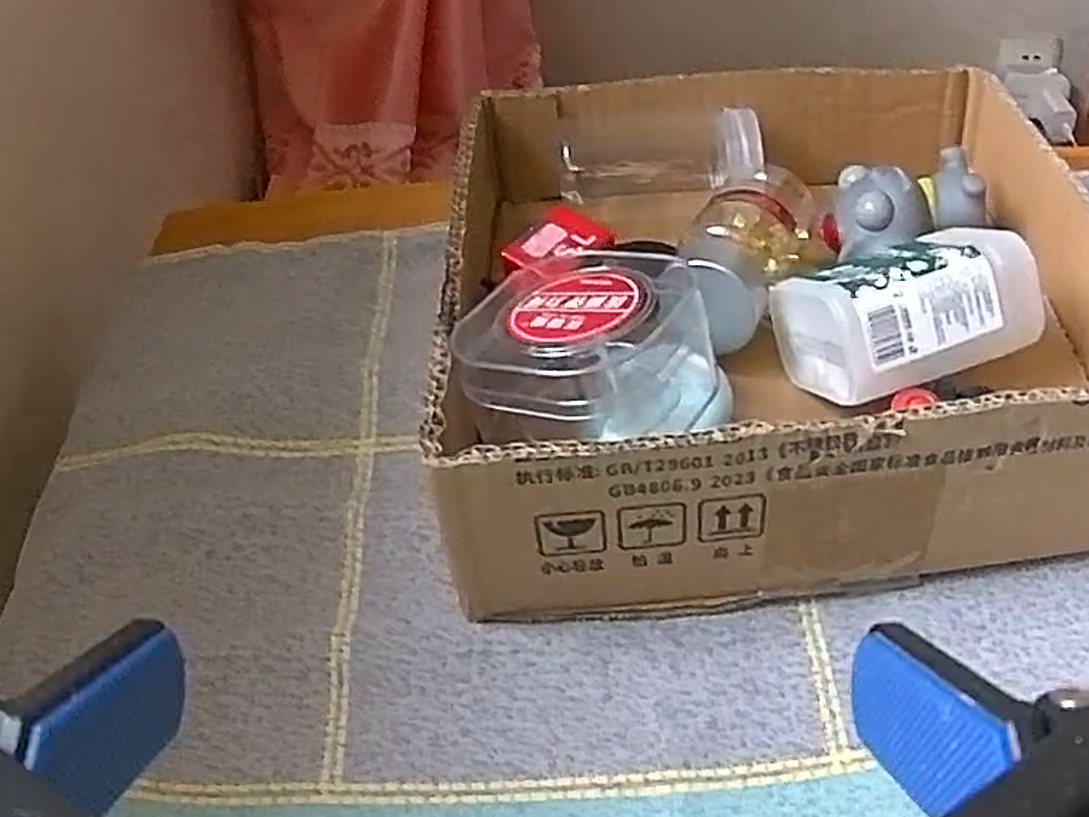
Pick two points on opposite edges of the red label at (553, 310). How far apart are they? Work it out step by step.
Real size: about 4.2 cm
Edges: (506, 318), (641, 297)
Size in the image = sqrt((641 - 506)^2 + (318 - 297)^2) = 137 px
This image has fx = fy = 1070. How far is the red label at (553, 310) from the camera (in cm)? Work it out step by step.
Depth = focal length * real size / size in the image = 1070 * 4.2 / 137 = 32.8 cm
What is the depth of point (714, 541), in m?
0.309
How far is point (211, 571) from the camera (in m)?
0.358
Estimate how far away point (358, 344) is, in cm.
44.8
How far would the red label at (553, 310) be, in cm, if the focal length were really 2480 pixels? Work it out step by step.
Depth = focal length * real size / size in the image = 2480 * 4.2 / 137 = 76.0 cm
